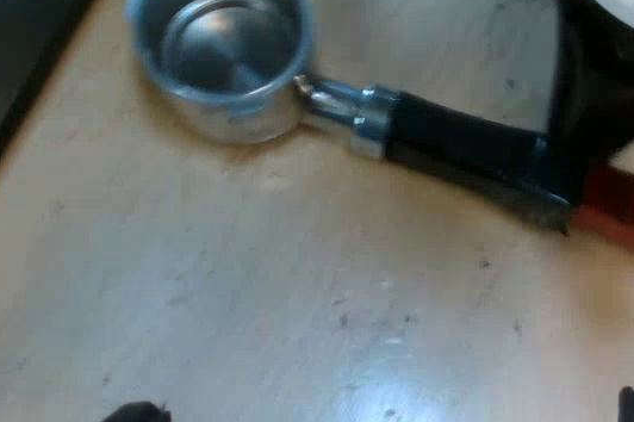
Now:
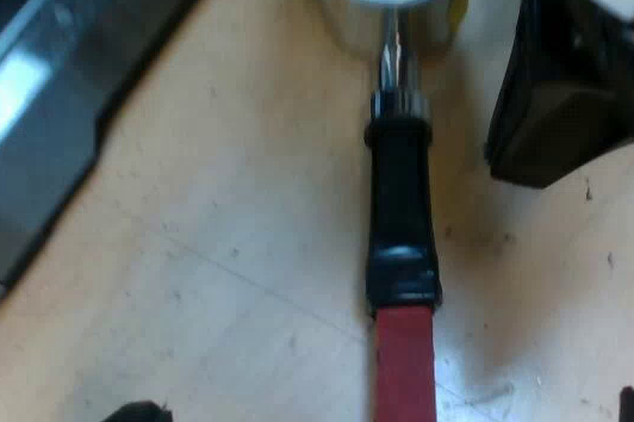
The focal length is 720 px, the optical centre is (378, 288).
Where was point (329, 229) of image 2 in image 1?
[213, 341]
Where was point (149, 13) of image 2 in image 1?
out of view
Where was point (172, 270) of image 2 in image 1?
[36, 418]
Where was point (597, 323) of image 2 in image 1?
[514, 397]
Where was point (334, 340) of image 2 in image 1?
out of view
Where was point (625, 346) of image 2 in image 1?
[545, 417]
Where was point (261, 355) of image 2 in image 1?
out of view
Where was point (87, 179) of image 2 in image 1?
out of view
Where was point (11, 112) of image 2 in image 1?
out of view
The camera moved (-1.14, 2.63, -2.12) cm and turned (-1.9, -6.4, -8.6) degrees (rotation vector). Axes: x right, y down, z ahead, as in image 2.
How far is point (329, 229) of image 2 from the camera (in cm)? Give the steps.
In image 1: (213, 341)
Lens distortion: small
Without the rotation = (213, 341) rotated by (1.9, 6.4, 8.6) degrees = (292, 298)
Parallax in y = 298 - 229 = 69 px
Pixels from centre = 298 - 288 = 10 px
Depth = (focal length * move down - pixels from centre * move ahead) / parallax = (720 * 2.63 - 10 * (-2.12)) / 69 = (1893.6 - (-21.2)) / 69 = 1914.8 / 69 = 27.8 cm
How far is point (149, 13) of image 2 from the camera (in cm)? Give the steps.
In image 1: out of view, so can't triangulate
Depth ~ 25.9 cm
